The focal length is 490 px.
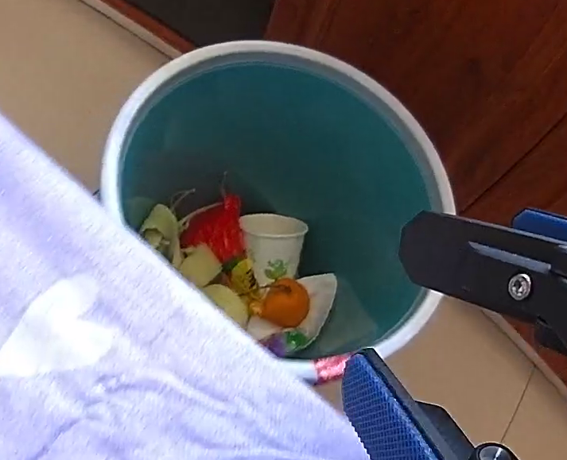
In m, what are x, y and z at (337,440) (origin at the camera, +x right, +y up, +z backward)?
(0.026, -0.085, -0.188)

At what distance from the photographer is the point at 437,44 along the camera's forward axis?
1.674 ft

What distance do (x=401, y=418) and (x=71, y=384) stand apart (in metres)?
0.130

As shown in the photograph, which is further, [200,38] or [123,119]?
[200,38]

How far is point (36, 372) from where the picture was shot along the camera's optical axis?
0.537 feet

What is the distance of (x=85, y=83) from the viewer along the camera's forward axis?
803mm

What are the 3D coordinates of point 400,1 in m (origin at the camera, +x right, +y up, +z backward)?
(0.145, 0.248, -0.498)

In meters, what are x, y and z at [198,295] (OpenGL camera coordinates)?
(-0.035, -0.027, -0.198)

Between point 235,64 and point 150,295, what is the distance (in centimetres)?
20.8

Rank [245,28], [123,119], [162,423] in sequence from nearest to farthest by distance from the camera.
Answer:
[162,423] → [123,119] → [245,28]

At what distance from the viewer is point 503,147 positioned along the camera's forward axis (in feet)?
1.799

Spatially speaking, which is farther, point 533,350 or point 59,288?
point 533,350

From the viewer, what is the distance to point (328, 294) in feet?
1.512

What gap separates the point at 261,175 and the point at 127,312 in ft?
0.986

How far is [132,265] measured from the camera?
0.194 meters

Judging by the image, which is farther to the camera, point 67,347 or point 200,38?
point 200,38

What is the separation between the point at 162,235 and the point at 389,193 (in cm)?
19.2

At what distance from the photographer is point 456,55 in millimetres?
504

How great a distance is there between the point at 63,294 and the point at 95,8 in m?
0.883

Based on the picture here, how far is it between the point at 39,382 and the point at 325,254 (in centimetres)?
35.7

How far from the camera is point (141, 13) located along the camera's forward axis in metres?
0.775

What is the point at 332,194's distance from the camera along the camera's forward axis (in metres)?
0.449

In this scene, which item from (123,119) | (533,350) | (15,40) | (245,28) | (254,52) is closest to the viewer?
(123,119)
